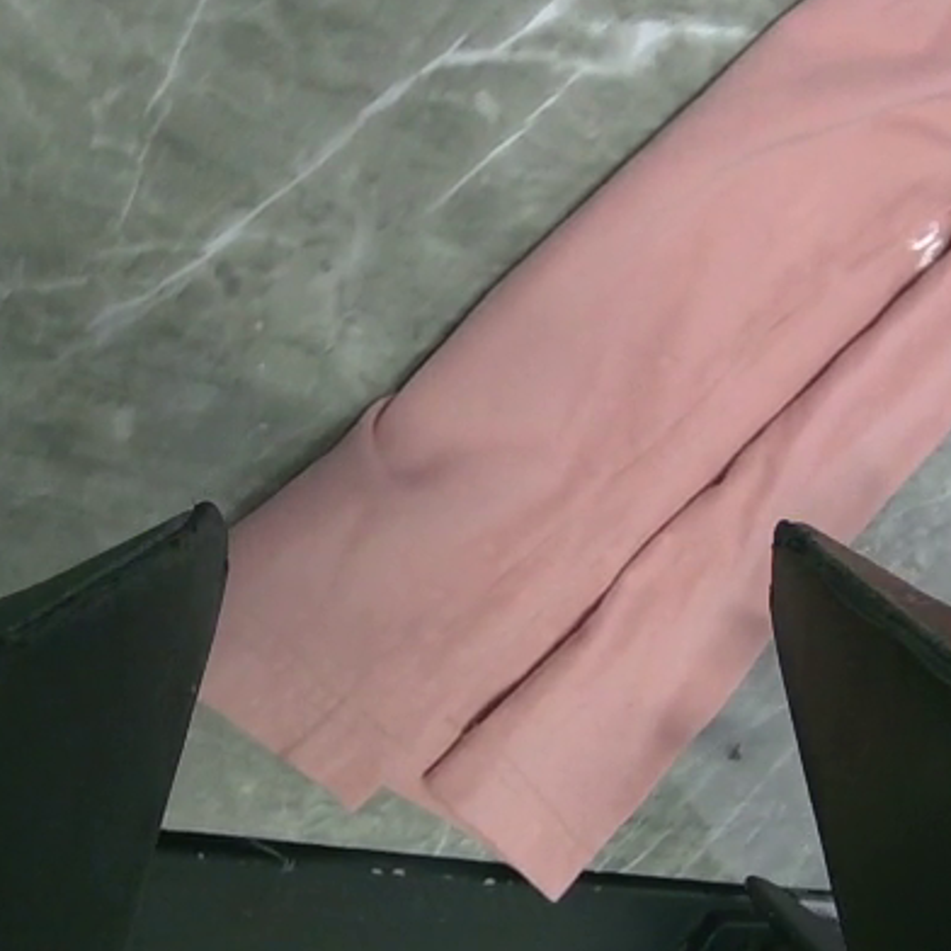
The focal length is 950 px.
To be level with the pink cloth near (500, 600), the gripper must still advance 7 centimetres.
